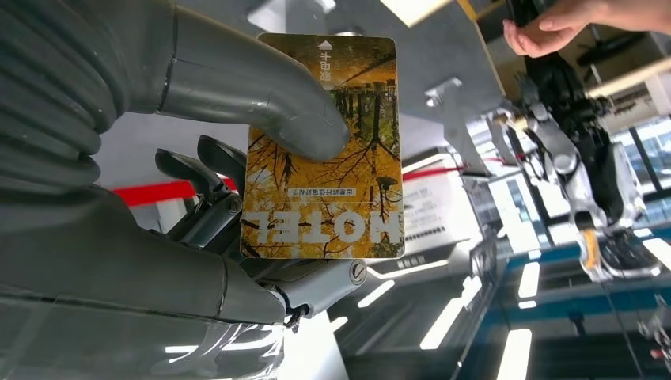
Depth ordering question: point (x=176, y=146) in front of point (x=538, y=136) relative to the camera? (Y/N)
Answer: N
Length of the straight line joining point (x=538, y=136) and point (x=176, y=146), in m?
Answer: 2.5
